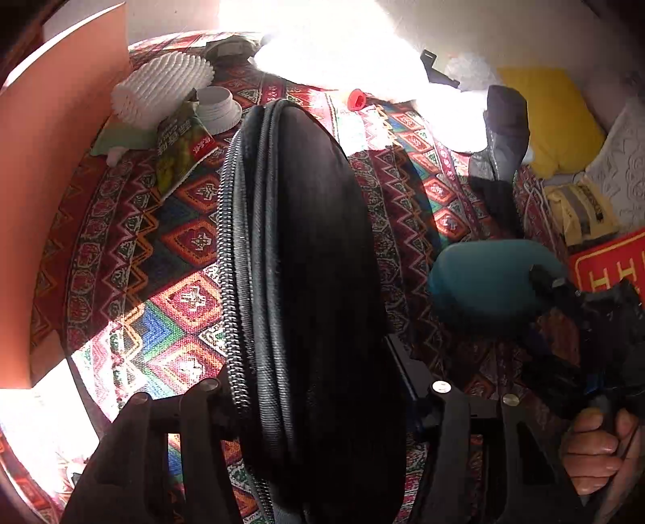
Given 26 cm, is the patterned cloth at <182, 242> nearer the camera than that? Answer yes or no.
yes
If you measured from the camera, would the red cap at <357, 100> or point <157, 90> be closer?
point <157, 90>
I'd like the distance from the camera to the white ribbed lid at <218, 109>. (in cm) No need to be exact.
approx. 17 cm
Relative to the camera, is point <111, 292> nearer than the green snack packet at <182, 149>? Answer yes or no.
yes
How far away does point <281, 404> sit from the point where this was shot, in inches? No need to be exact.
approx. 3 in
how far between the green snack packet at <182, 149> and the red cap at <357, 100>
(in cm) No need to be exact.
approx. 20 cm
